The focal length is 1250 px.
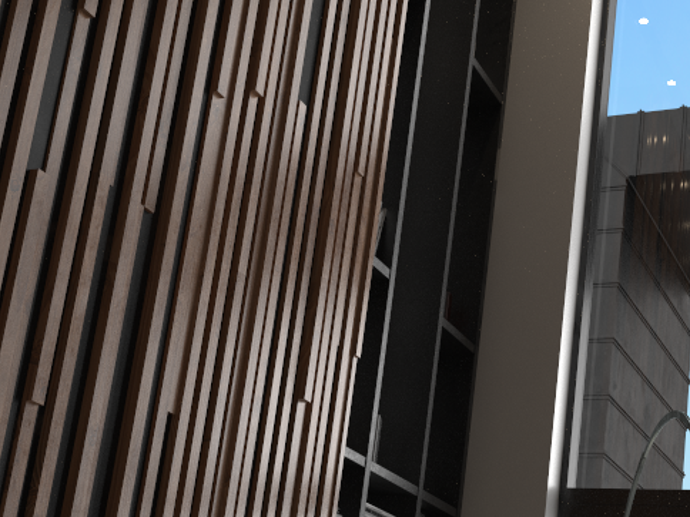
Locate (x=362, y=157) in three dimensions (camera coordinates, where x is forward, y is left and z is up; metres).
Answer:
(4.76, -0.07, 0.37)

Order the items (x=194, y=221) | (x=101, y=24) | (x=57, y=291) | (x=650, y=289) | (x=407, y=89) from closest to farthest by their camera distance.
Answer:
(x=57, y=291), (x=101, y=24), (x=194, y=221), (x=407, y=89), (x=650, y=289)

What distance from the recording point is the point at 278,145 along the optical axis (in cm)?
426

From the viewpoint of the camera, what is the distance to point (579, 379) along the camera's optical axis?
600cm

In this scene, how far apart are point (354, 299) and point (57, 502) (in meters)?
1.70

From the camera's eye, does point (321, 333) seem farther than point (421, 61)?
No

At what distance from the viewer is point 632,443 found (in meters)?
5.80

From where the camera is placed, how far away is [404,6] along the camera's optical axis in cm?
516

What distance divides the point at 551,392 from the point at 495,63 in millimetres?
1849

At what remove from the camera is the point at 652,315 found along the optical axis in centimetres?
602

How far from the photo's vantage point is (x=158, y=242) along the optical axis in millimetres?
3642

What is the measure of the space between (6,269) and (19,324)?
0.44 ft

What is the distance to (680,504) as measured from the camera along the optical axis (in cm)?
547

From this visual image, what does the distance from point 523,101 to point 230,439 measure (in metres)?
3.25

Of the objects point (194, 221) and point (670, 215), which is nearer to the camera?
point (194, 221)

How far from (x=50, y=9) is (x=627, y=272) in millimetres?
3630

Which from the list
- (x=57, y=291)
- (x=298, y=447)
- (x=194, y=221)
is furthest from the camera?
(x=298, y=447)

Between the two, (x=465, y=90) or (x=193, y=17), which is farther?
(x=465, y=90)

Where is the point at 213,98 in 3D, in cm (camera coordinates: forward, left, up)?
(394, 39, 47)

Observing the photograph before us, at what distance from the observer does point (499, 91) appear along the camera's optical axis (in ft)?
21.6

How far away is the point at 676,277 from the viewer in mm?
6040

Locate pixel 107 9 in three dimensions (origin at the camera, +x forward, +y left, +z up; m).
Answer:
(3.52, 0.63, 0.65)

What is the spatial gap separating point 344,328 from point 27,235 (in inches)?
64.4
